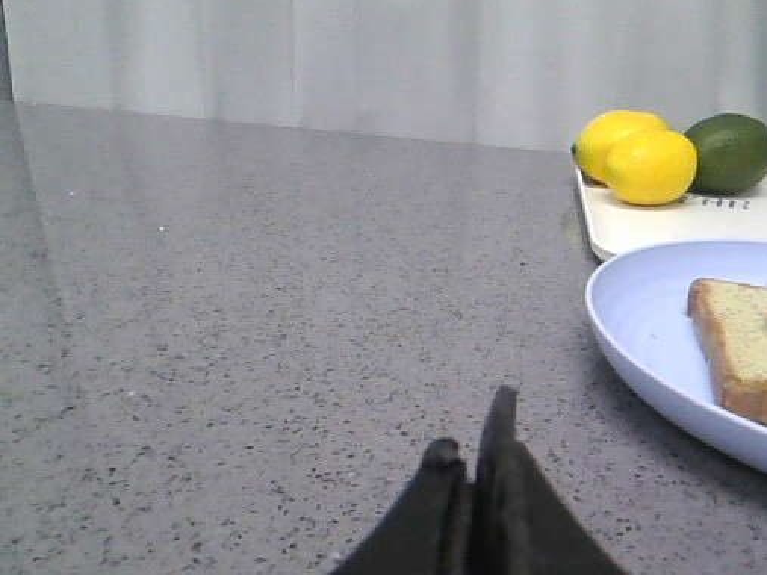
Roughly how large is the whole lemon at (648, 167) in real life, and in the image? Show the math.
Actual span ≈ 6.9 cm
Edges: (605, 167), (696, 167)
Apparent span = 696 - 605 = 91 px
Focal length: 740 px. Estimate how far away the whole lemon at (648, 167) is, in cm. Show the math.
Distance = focal length × actual span / apparent span = 740 × 6.9 / 91 = 56.1 cm
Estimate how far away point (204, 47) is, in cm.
73.0
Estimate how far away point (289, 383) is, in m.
0.300
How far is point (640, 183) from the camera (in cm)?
55.7
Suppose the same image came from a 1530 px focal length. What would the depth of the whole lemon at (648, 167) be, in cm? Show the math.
Distance = focal length × actual span / apparent span = 1530 × 6.9 / 91 = 116.0 cm
